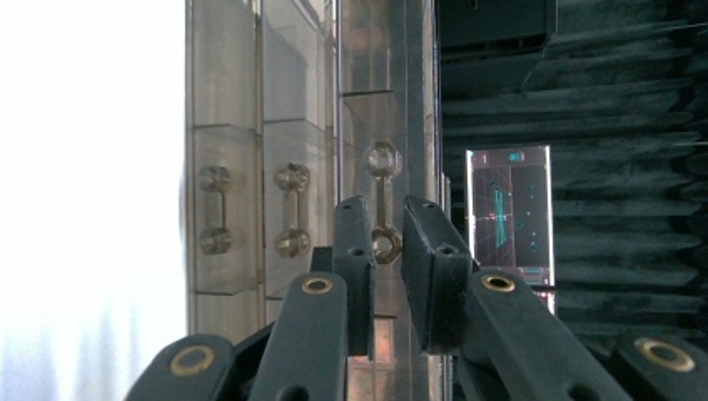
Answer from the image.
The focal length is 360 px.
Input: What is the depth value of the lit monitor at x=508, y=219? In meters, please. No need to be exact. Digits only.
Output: 1.54
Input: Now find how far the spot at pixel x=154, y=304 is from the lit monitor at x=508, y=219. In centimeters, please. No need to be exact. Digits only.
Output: 158
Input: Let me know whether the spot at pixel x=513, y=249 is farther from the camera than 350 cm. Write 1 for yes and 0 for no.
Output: 0
